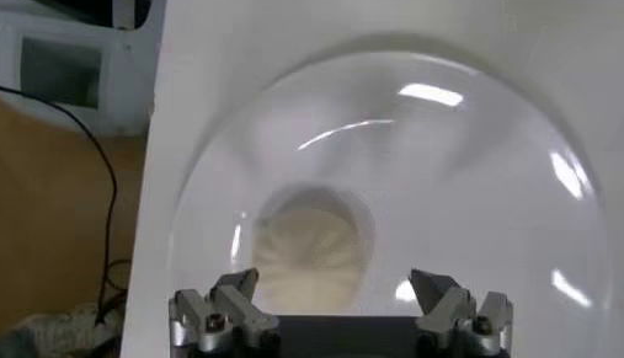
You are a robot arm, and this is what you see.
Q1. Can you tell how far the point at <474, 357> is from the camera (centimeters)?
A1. 14.6 centimeters

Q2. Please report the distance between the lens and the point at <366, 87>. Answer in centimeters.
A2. 29.7 centimeters

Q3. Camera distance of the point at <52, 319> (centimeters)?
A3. 101.6 centimeters

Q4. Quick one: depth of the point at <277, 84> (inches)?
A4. 11.4 inches

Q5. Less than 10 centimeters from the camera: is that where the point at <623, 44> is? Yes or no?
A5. no

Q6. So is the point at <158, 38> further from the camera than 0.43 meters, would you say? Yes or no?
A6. yes

